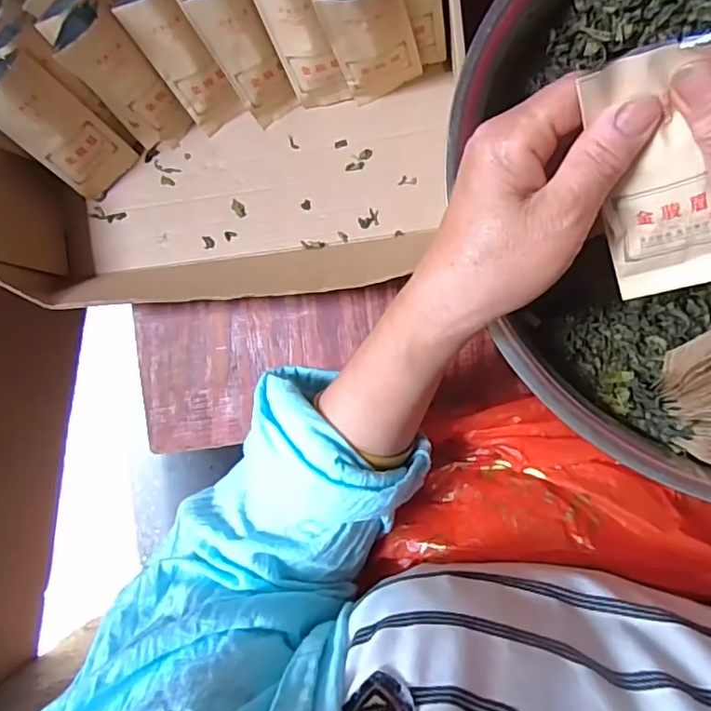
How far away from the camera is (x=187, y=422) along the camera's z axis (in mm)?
430

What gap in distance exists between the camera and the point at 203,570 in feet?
1.03

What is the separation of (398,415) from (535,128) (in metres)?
0.14

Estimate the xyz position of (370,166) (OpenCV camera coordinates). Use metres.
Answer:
(0.011, -0.138, 0.407)

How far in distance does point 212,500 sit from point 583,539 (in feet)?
0.69

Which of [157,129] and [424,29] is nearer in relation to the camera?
[424,29]

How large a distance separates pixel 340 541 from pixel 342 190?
241 mm

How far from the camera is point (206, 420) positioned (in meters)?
0.43

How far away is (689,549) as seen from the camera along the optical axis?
0.32 metres

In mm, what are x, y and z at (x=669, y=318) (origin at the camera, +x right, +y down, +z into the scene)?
(180, -22, 331)

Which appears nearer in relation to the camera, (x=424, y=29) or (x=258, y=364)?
(x=424, y=29)

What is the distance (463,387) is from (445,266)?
0.17 m

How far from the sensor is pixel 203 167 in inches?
16.85

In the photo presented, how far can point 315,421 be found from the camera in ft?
0.97

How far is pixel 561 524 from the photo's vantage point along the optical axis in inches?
12.88

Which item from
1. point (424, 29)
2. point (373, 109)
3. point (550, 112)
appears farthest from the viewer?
point (373, 109)

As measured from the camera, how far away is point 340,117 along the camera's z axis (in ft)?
1.35

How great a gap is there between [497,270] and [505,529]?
0.528ft

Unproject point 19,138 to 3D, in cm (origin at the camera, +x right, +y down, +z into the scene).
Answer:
(-22.2, -14.4, 36.5)

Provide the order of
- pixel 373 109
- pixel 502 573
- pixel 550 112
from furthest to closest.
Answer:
pixel 373 109, pixel 502 573, pixel 550 112

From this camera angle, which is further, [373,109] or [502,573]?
[373,109]

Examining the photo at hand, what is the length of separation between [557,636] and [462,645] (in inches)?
1.88

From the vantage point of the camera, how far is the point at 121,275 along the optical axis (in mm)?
417
